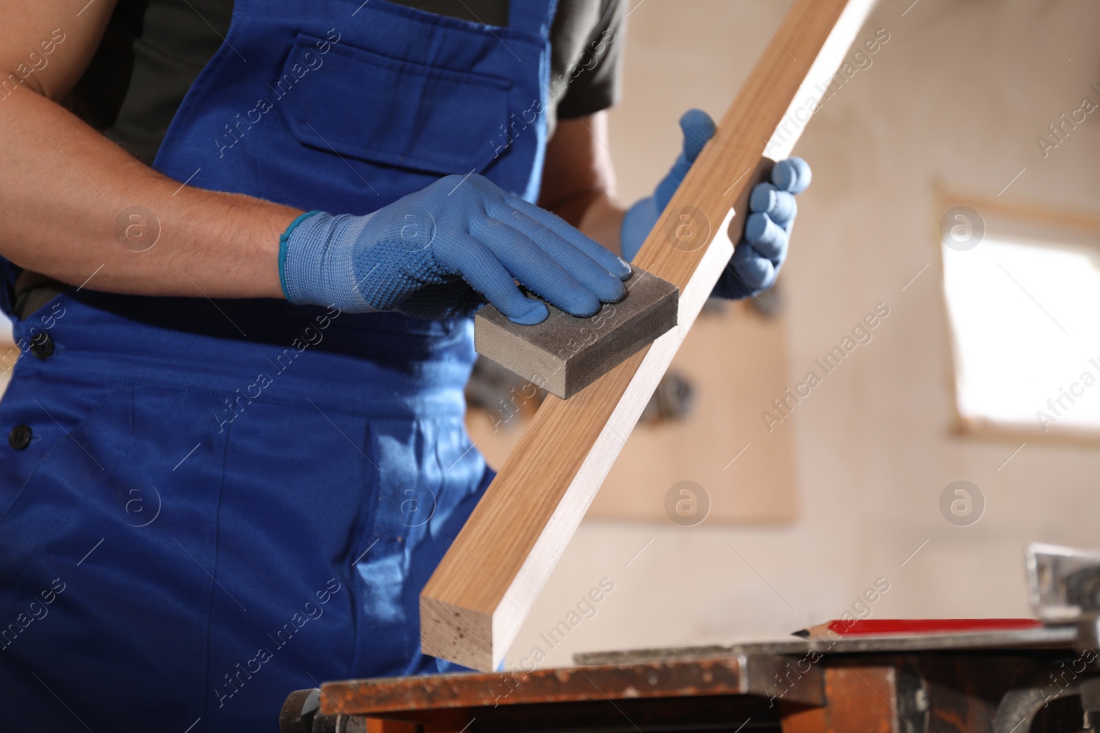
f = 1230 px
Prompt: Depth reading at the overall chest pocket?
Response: 91.1 centimeters

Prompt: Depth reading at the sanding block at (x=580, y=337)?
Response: 69.3 centimeters

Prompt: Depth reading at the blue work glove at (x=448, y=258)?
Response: 72.0 centimeters

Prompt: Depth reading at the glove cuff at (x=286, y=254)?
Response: 75.5 centimeters

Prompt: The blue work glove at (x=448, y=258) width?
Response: 8.3 centimeters

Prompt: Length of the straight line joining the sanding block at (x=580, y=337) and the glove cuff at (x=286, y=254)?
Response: 19.7 centimeters

